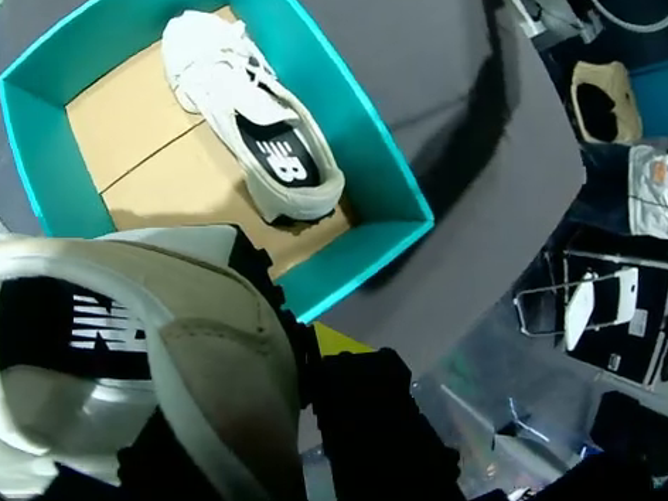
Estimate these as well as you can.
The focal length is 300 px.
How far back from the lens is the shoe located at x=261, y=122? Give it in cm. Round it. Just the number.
23
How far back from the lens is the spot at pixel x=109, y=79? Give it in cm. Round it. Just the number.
26
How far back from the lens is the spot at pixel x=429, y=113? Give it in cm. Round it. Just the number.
41
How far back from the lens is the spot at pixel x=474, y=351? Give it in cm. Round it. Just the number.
158
